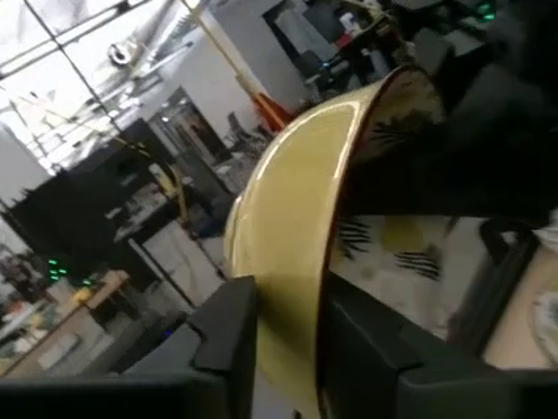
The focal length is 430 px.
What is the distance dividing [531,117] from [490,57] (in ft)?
0.129

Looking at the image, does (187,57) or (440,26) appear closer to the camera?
(440,26)

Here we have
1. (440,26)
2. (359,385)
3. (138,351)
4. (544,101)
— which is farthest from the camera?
(138,351)

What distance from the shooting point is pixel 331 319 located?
85 mm

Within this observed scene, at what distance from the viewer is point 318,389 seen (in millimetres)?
92

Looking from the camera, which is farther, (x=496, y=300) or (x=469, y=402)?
(x=496, y=300)

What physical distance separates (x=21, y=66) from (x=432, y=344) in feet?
12.845

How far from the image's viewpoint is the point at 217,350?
0.064 meters

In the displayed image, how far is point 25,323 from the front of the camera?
2.373 m

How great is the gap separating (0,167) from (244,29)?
109.83 inches

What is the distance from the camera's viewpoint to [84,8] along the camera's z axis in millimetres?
3359

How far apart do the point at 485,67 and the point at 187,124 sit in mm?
4571

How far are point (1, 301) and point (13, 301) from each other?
0.073 m

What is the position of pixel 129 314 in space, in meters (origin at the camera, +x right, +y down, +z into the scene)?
(-0.871, 0.611, 2.391)

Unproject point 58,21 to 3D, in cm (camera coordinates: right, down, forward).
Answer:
(-179.6, -152.9, 327.1)

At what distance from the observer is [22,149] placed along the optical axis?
3.137 meters

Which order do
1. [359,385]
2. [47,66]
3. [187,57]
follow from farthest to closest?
[187,57], [47,66], [359,385]

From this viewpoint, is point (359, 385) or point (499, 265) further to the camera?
point (499, 265)

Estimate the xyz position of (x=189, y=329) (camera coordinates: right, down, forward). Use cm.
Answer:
(-1.5, 2.0, 7.1)

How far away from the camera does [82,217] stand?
8.229ft

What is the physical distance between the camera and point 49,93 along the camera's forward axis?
3.311 m

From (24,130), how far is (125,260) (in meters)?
1.500

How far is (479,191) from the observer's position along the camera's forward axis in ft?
0.547
